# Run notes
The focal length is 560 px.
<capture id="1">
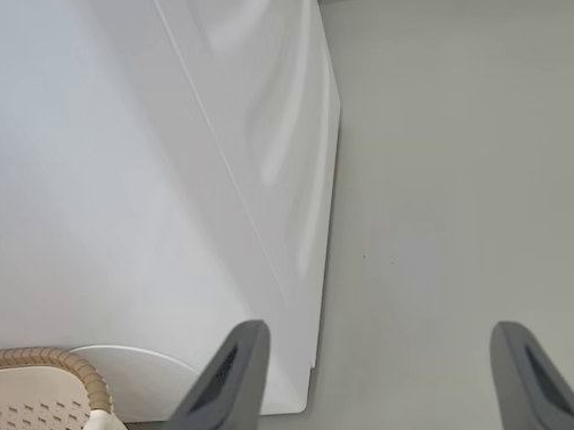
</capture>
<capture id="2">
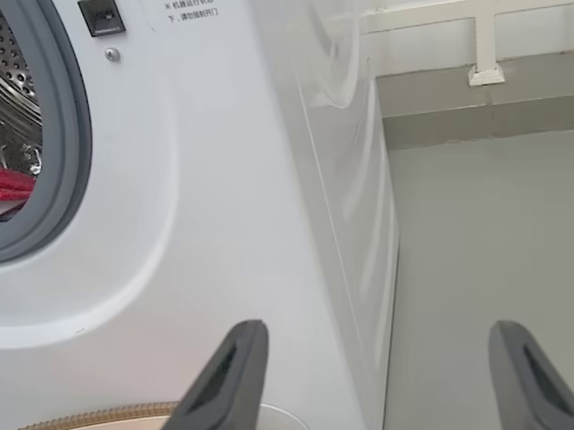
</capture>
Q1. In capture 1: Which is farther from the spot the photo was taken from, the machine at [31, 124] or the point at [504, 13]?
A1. The point at [504, 13] lies farther out.

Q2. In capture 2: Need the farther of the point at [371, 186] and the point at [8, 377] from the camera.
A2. the point at [371, 186]

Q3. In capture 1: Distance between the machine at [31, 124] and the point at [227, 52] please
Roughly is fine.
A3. About 5 inches, straight-line.

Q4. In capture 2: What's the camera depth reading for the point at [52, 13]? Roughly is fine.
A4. Maybe 15 inches.

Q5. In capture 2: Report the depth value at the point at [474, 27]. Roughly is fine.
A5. Looks like 50 inches.

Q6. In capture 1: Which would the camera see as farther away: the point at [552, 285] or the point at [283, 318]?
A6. The point at [552, 285], it's more distant.

